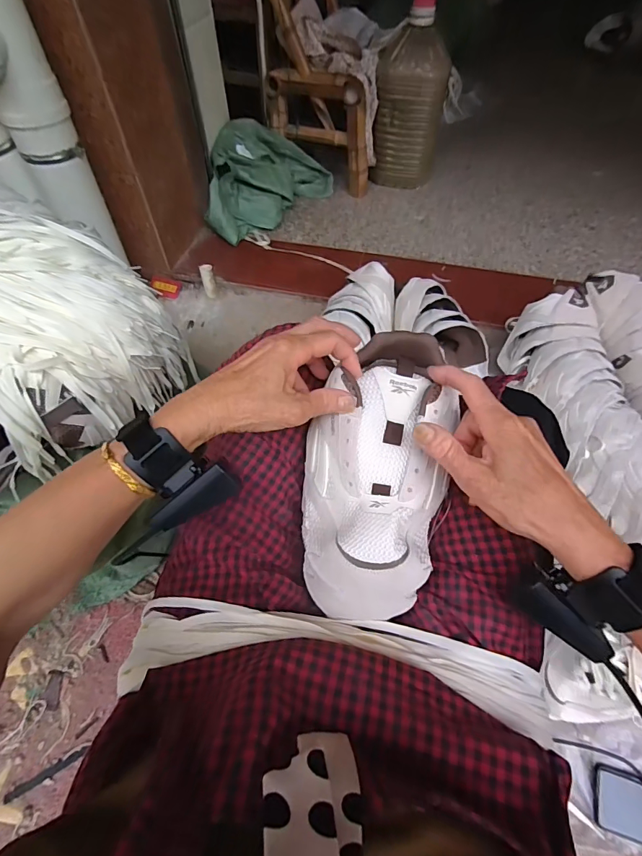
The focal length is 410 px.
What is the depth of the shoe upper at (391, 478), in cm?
36.3
